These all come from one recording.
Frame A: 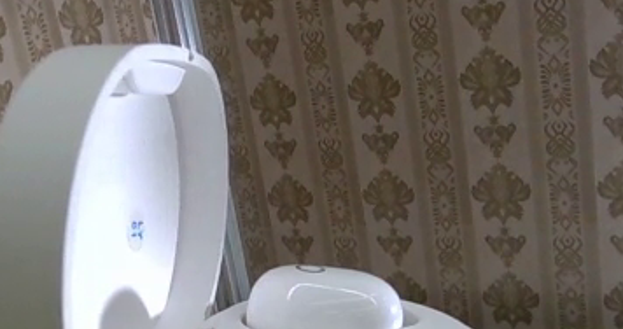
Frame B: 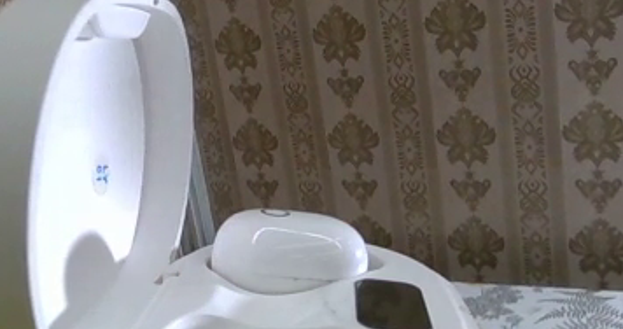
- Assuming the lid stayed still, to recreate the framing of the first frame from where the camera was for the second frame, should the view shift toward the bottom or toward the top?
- toward the top
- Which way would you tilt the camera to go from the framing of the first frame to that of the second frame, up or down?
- down
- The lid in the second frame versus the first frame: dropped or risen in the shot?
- risen
